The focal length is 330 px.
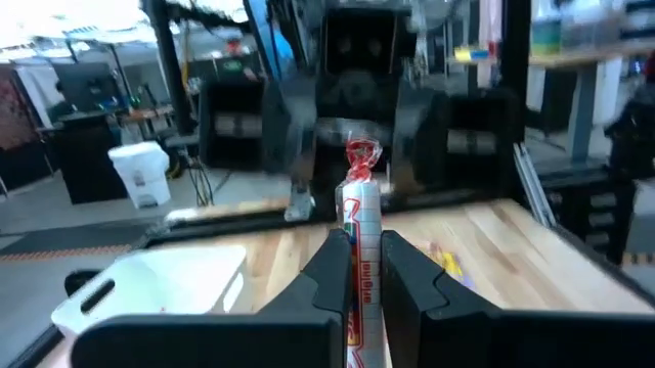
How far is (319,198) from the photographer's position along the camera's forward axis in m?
0.67

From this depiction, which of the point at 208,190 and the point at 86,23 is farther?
the point at 86,23

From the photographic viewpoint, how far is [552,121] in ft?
10.68

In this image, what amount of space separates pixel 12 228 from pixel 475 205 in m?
4.61

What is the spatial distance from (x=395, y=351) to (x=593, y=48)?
2.35m

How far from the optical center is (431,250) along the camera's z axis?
0.52 metres

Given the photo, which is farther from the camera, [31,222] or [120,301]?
[31,222]

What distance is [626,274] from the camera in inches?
16.02

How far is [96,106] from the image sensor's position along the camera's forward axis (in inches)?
165.38

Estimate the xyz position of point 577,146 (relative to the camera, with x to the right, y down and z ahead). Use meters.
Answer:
(1.623, -0.267, 2.155)

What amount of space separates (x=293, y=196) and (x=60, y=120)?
14.364ft

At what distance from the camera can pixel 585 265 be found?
0.44m

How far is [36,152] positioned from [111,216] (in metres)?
2.55

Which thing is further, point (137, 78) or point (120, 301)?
point (137, 78)

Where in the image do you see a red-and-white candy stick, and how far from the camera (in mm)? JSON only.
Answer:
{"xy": [360, 219], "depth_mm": 103}

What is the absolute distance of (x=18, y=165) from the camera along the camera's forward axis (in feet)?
14.89

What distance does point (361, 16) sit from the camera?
7.79 inches

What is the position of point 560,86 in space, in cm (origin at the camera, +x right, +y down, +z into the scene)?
(213.3, -93.8, 304.7)
